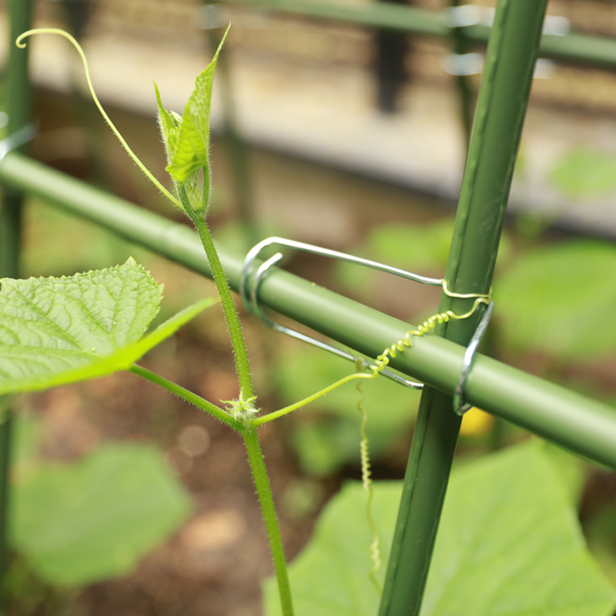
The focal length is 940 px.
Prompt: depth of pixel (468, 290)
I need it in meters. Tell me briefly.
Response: The z-distance from the camera to pixel (468, 290) is 0.216 m.

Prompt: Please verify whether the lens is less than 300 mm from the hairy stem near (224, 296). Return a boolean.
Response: True

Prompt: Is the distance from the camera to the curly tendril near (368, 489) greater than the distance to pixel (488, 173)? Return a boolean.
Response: True

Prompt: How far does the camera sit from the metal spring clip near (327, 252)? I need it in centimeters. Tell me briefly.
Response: Along the camera's viewing axis, the metal spring clip near (327, 252) is 23.6 cm out.

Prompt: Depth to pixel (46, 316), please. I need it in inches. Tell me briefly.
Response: In camera coordinates, pixel (46, 316) has a depth of 8.5 in.

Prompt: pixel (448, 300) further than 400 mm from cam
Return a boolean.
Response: False

